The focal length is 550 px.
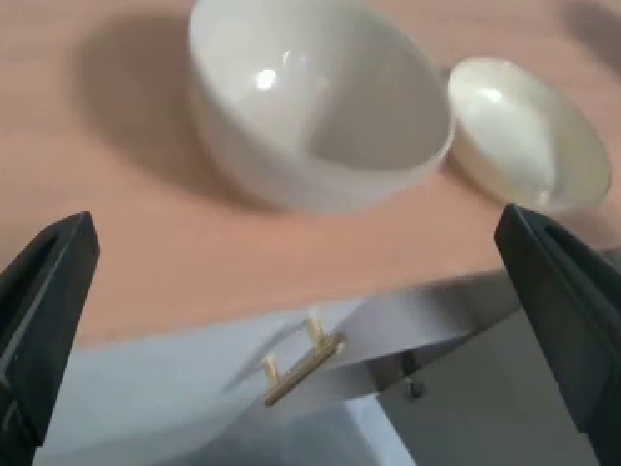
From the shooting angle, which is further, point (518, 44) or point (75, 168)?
point (518, 44)

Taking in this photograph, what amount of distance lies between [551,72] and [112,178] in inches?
17.38

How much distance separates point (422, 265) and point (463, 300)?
1.796 ft

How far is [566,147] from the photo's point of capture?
1.419 feet

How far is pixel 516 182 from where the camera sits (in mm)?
359

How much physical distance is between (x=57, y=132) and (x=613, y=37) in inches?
25.86

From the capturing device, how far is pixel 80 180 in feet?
0.751

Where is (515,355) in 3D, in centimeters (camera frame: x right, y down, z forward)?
(27.5, 16.6, 75.3)

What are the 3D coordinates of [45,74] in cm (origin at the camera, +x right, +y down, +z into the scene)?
(-12.6, -7.6, 25.0)

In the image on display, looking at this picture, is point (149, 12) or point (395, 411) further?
point (395, 411)

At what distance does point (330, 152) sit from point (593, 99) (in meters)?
0.345

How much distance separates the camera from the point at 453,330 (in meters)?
0.790

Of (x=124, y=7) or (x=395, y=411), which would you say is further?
(x=395, y=411)

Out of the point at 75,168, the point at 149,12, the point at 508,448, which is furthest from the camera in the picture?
the point at 508,448

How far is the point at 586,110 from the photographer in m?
0.502

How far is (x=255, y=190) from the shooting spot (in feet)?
0.827

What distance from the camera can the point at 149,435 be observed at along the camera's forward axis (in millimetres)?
577

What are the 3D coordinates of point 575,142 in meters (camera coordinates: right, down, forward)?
(0.202, -0.069, 0.438)

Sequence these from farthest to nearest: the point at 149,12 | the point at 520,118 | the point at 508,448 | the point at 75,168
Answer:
the point at 508,448, the point at 520,118, the point at 149,12, the point at 75,168

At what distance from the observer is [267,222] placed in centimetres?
26.9

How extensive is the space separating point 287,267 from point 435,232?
102 millimetres

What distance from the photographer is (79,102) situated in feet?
0.819

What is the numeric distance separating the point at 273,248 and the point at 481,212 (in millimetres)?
149
